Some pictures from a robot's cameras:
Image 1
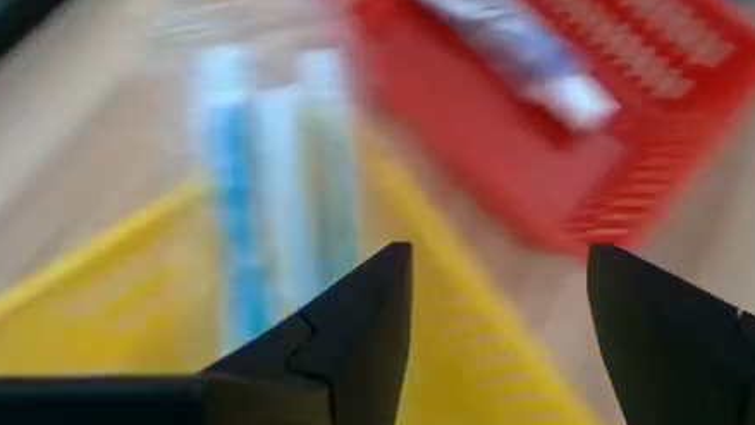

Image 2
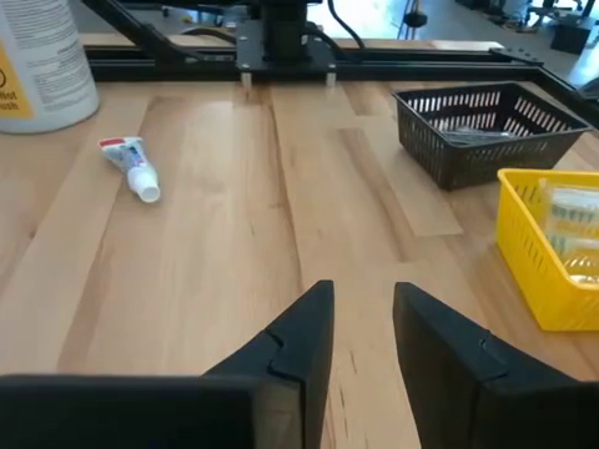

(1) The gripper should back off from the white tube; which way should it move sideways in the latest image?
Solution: right
